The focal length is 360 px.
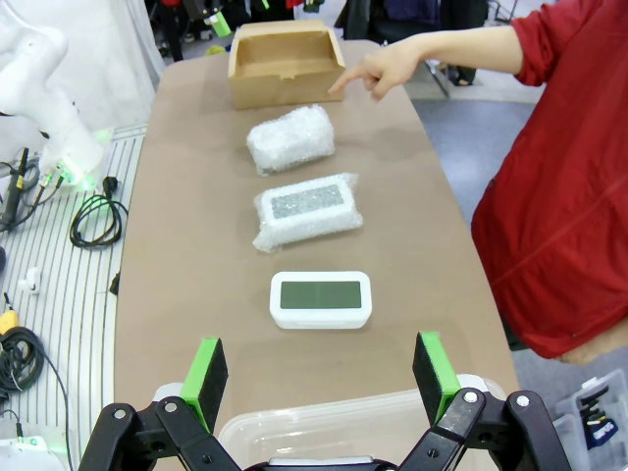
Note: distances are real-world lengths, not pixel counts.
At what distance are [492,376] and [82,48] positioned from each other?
208.6 centimetres

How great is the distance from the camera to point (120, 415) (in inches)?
3.41

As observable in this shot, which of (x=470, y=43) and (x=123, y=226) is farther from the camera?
(x=123, y=226)

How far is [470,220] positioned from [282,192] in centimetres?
140.1

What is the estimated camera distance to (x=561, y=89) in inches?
17.16

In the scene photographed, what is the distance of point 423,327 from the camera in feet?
1.63

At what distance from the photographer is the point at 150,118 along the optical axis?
73.7cm

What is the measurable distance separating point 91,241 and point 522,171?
90.1 centimetres

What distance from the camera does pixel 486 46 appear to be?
486 mm

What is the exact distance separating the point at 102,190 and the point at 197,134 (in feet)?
1.06

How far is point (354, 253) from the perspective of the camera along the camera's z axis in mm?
560

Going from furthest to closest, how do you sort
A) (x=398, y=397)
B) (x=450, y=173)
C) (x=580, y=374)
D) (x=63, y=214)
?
1. (x=450, y=173)
2. (x=580, y=374)
3. (x=63, y=214)
4. (x=398, y=397)

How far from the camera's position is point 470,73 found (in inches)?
85.57

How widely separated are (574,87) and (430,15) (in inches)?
81.54

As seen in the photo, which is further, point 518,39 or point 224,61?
point 224,61

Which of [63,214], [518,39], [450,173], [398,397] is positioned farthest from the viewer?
[450,173]

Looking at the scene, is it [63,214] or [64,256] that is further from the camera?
[63,214]

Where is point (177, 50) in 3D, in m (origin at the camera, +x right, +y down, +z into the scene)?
(-0.880, -1.237, 1.943)

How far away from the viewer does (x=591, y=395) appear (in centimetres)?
114.2

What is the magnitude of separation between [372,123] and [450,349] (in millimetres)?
474

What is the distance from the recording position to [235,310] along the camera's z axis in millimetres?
513

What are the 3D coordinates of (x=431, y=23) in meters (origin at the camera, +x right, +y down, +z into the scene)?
(0.783, -1.477, 1.987)

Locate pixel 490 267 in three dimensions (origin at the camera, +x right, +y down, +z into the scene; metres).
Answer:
(0.363, 0.049, 0.676)
